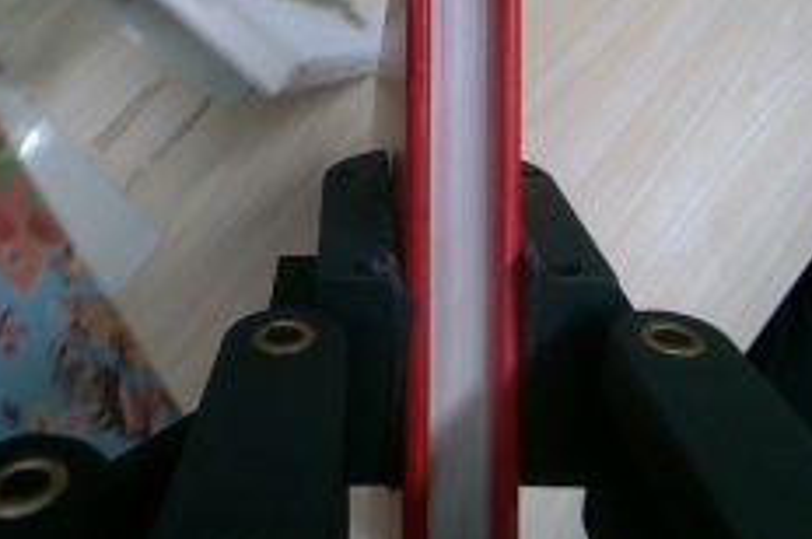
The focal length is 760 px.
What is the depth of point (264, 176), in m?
0.353
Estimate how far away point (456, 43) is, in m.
0.091
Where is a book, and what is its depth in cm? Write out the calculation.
Position in the image: (449, 64)
Edge pixels: (400, 213), (519, 213)
Apparent size = 519 − 400 = 119 px
True size ≈ 1.3 cm
Distance = focal length × true size / apparent size = 760 × 1.3 / 119 = 8.3 cm
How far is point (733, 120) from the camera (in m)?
0.368
